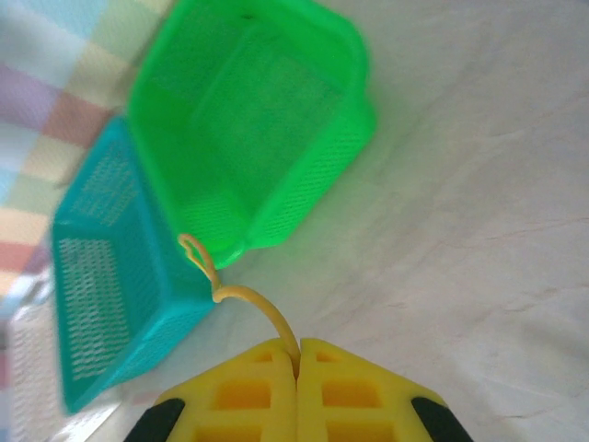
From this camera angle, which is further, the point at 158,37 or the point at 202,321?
the point at 158,37

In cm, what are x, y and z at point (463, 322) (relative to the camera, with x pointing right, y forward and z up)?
(13.7, 28.4, -7.9)

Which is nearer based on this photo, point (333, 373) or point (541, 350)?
point (333, 373)

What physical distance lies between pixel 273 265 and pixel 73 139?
436 millimetres

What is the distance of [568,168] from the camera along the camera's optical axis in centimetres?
26.1

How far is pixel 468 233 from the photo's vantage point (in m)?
0.295

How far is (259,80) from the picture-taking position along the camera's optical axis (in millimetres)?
498

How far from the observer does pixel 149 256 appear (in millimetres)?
587

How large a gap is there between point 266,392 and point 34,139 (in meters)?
0.672

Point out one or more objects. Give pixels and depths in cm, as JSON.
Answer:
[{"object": "teal basket", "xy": [102, 277], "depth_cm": 60.2}, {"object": "green basket", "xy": [304, 110], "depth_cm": 43.4}]

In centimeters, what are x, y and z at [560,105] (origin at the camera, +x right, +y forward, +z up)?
(20.6, 27.2, 8.9)

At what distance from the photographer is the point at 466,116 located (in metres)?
0.315

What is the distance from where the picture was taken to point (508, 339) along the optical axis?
263 mm

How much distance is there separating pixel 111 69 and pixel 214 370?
0.602 m

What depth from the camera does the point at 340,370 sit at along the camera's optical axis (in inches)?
2.88

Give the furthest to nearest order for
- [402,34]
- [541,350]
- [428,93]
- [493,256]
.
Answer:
[402,34]
[428,93]
[493,256]
[541,350]

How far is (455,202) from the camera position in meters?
0.307

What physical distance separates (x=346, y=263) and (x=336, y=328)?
0.209ft
